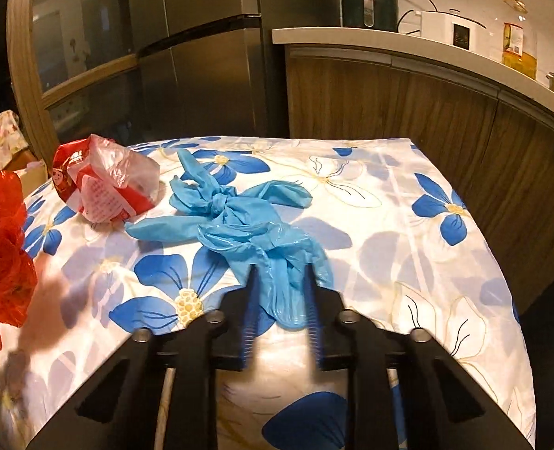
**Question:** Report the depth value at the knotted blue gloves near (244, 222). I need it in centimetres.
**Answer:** 14.7 cm

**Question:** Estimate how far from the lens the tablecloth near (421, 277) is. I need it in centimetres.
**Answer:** 13.5 cm

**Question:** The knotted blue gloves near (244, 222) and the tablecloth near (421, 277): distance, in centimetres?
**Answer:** 12.1 cm

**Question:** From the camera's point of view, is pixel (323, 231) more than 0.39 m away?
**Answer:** No

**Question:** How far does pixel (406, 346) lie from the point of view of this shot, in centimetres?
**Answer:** 6.6 cm

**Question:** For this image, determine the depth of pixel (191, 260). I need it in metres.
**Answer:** 0.144 m

